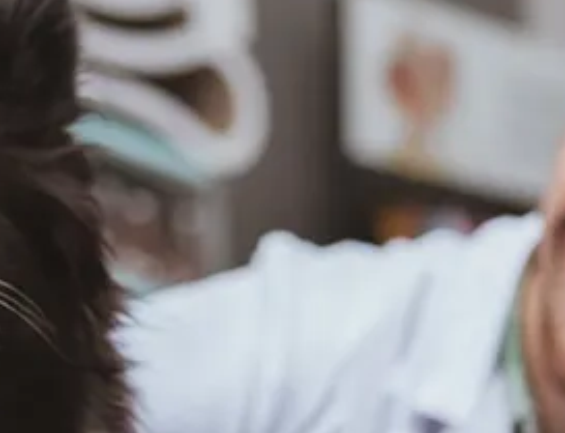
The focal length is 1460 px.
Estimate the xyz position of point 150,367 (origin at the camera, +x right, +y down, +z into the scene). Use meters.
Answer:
(-0.08, 0.09, 0.87)

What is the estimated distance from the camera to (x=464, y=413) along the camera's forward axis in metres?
0.99

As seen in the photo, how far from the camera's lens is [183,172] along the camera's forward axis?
4.82 ft

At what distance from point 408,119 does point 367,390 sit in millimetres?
518

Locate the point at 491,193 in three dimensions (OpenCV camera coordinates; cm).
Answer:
(20, -2, 140)

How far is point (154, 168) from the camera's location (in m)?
1.45

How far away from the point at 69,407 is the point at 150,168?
739 millimetres

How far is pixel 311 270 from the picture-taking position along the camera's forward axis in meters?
1.04

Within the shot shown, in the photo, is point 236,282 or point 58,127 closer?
point 58,127

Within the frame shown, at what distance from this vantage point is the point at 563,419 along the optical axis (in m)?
1.01

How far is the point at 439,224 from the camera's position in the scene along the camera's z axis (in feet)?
4.78

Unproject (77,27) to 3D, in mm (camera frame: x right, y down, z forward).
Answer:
(-107, -98, 767)

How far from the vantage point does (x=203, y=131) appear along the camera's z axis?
1.51m

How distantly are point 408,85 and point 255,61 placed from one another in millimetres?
203

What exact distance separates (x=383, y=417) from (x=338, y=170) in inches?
20.2

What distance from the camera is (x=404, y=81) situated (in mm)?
1473

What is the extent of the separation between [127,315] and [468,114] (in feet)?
2.22

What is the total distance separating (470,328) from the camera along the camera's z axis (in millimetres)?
1036

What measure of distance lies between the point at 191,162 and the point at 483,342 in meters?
0.53
